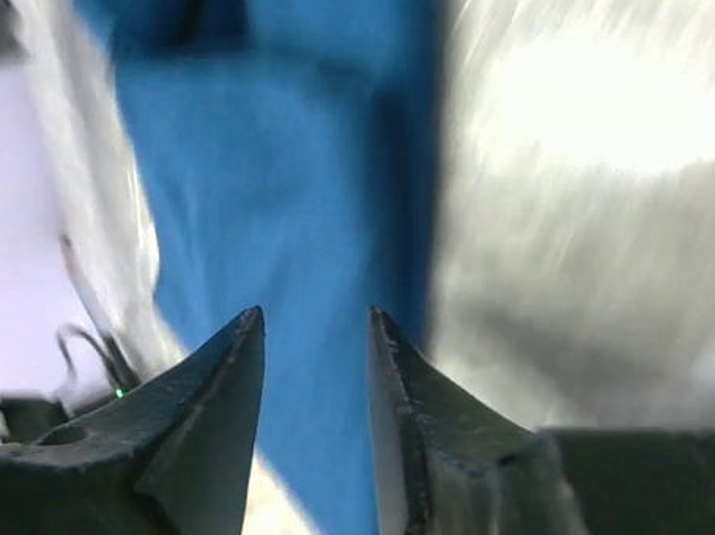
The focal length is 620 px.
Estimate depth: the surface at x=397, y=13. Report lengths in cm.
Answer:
About 12.7 centimeters
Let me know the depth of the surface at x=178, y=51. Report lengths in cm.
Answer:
About 20.3 centimeters
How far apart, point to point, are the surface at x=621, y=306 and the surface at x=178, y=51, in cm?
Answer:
About 16.1 centimeters
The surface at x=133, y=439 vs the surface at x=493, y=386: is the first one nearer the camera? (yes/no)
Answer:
Yes
